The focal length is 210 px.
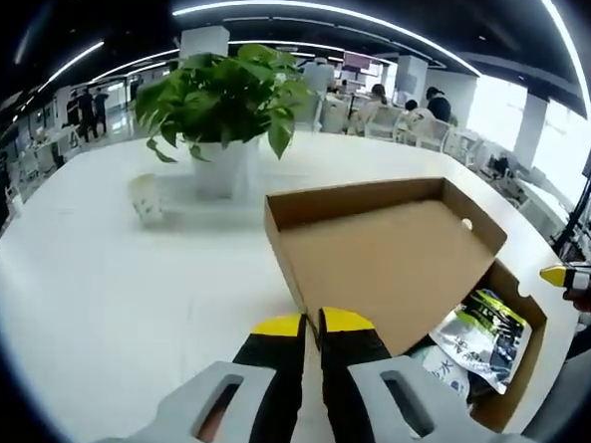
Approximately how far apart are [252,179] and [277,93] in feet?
0.64

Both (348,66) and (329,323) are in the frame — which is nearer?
(329,323)

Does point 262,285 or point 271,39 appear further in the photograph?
point 271,39

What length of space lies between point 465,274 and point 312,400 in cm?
22.0

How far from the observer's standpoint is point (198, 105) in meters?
0.25

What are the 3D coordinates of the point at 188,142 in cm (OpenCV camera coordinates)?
(-18.2, -13.2, 30.9)

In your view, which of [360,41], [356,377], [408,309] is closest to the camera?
[356,377]

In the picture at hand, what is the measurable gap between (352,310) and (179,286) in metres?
0.23

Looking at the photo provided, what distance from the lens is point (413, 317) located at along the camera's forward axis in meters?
0.15

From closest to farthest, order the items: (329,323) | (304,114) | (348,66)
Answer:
(329,323) → (304,114) → (348,66)

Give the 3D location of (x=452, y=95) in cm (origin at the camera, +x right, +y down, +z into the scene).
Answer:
(439.0, -358.5, 390.2)

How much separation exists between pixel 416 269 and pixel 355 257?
0.222ft

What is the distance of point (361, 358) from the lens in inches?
2.49

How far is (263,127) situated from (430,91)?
13.130ft

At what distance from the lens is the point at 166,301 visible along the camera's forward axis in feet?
0.75

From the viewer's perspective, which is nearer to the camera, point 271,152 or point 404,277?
point 404,277

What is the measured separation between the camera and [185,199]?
0.41 metres

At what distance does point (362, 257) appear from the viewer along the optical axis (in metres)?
0.19

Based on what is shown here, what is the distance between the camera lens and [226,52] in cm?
381.2

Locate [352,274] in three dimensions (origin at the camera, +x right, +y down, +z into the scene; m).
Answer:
(0.049, 0.046, 0.176)

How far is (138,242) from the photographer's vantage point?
30.1 centimetres

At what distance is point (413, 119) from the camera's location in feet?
7.96

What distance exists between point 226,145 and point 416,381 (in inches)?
14.66
